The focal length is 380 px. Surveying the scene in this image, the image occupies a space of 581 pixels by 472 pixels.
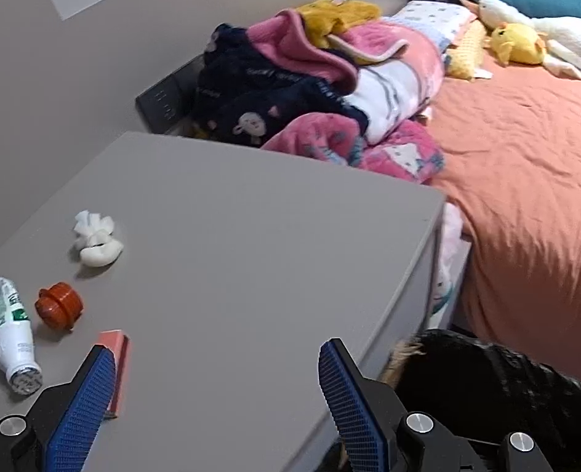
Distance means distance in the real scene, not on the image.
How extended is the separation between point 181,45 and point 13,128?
1.091 feet

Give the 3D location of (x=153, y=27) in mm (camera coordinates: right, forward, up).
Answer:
(-214, 538, 358)

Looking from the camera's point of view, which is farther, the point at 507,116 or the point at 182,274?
the point at 507,116

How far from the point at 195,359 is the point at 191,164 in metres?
0.253

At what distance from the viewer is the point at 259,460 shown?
0.631 ft

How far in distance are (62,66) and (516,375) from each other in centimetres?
66.6

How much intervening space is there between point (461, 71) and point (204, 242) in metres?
1.023

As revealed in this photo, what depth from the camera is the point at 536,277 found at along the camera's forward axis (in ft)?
1.979

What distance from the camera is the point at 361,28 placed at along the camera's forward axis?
71.0 cm

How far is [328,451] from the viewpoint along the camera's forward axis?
266mm

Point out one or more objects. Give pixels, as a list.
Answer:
- black-lined trash bin (572, 430)
- plush duck (518, 44)

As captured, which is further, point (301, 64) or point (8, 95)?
point (301, 64)

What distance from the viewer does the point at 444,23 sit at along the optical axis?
3.563 ft

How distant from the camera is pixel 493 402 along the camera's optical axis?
292 mm

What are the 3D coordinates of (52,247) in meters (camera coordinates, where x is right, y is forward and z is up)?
(-0.282, 0.387, -0.011)

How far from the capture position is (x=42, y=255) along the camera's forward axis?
0.383 meters

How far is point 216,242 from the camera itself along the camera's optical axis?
1.076ft

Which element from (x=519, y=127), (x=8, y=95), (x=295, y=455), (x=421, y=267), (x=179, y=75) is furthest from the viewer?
(x=519, y=127)
